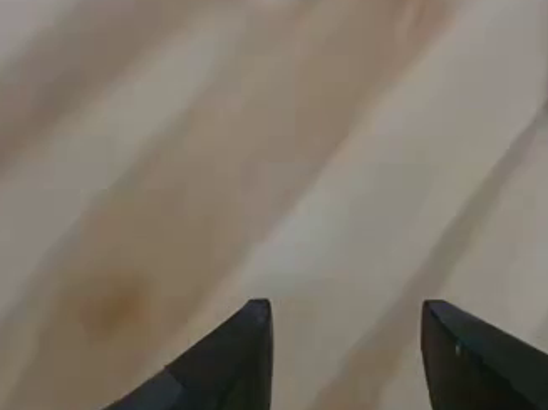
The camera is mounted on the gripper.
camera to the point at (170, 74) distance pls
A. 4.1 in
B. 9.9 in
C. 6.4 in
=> C
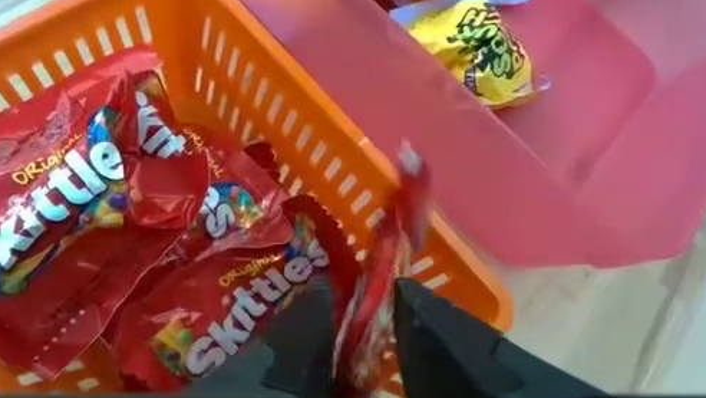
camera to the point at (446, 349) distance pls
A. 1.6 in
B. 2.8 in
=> B
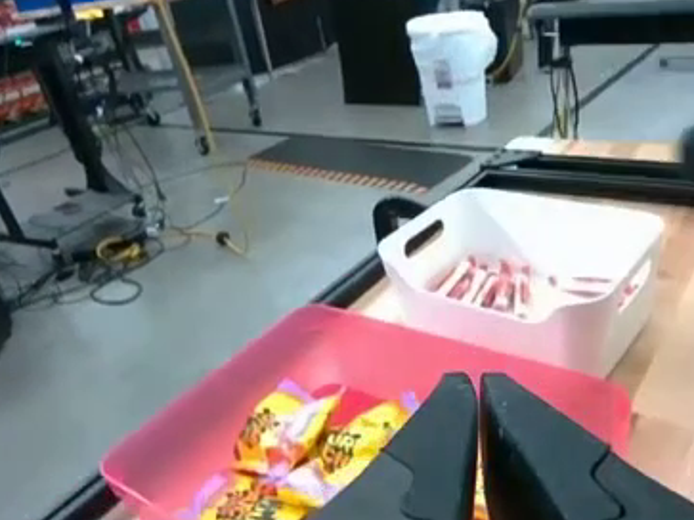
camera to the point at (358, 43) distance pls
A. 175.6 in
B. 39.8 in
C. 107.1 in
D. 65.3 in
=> A
